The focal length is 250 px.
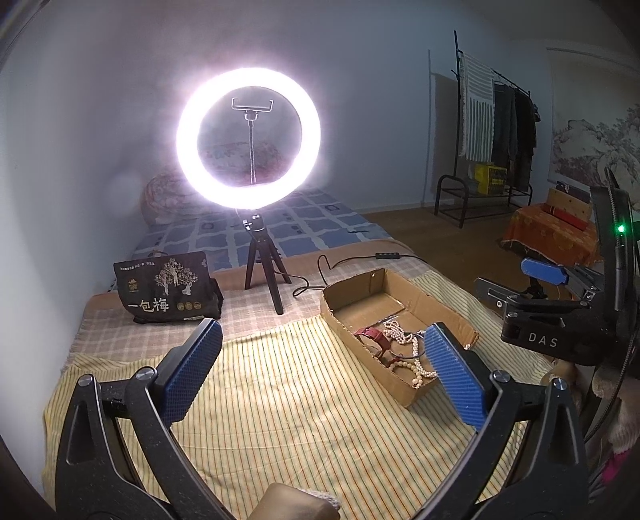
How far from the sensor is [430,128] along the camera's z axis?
1.875 m

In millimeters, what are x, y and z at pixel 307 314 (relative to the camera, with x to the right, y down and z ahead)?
(-27, 127, 491)

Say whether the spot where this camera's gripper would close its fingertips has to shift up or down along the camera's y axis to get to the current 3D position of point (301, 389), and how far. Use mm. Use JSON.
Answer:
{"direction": "down", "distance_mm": 174}

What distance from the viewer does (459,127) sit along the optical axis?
154.6cm

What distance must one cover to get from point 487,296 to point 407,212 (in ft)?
6.723

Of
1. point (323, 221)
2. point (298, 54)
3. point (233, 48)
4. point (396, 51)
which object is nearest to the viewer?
point (323, 221)

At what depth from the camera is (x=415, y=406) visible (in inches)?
11.46

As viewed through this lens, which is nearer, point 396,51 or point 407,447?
point 407,447

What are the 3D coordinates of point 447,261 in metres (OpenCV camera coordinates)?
(0.750, 0.056, 1.329)

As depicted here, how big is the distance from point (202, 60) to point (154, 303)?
4.994 ft

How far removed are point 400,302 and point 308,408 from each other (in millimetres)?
292

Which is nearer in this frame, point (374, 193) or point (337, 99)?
point (337, 99)

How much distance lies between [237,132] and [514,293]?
5.316 ft

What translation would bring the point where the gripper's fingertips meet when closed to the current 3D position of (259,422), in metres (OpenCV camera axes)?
(-0.086, 0.203, 0.147)

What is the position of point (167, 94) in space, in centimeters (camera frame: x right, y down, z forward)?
(-98.2, -101.1, 110.3)

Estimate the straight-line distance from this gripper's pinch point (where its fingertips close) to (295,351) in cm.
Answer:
30.9

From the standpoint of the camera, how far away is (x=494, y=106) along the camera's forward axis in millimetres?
1513

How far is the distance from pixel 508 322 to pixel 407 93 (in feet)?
7.109

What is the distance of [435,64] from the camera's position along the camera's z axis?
62.75 inches

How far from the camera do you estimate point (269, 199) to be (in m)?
0.454

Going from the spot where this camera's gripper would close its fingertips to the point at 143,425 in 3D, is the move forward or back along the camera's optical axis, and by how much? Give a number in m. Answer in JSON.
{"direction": "back", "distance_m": 0.091}

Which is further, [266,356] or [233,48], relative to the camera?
[233,48]

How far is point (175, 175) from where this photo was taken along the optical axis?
3.180ft

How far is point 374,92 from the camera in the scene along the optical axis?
159.4cm

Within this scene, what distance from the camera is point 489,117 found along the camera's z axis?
60.70 inches

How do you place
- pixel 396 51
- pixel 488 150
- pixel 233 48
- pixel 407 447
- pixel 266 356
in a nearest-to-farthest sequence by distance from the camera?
1. pixel 407 447
2. pixel 266 356
3. pixel 233 48
4. pixel 396 51
5. pixel 488 150

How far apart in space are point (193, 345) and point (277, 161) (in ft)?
3.722
